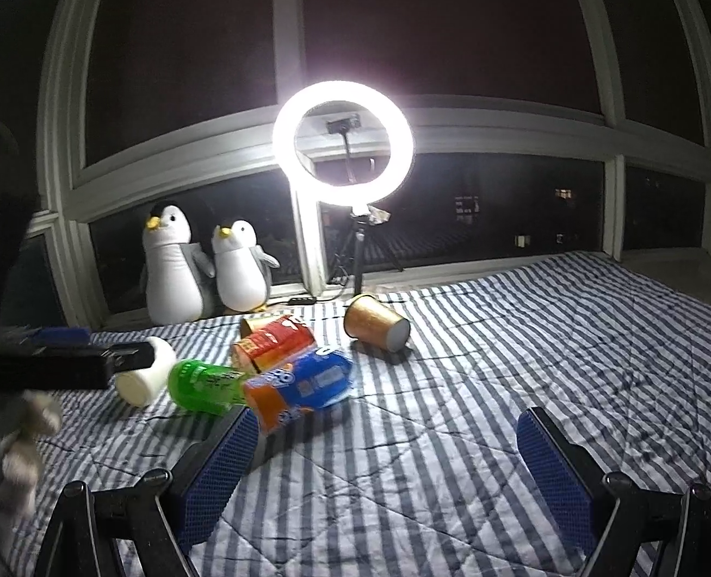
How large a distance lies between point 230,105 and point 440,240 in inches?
24.99

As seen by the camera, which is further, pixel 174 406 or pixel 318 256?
pixel 318 256

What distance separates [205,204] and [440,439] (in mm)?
756

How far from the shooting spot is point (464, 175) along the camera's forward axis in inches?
31.17

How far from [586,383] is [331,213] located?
64.0cm

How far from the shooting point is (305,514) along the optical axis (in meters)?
0.236

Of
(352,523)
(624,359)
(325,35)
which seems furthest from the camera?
(325,35)

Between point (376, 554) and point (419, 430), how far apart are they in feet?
0.500

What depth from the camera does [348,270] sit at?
799 millimetres

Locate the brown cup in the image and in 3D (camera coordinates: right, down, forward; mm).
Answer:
[377,324], at (31, 50, 473)

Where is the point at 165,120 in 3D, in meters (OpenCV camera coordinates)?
(-0.487, -0.431, 0.674)

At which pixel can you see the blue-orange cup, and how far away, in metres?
(301, 386), 0.345 metres

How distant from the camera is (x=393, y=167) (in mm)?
595

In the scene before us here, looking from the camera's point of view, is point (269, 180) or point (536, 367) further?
point (269, 180)

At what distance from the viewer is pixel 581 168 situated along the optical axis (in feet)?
2.572

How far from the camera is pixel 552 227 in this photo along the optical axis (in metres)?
0.846

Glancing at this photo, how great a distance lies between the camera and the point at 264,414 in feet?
1.037

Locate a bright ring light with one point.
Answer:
(344, 133)

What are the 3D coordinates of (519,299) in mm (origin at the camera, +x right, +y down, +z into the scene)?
(318, 17, 600)

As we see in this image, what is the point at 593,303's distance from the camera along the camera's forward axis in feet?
1.630
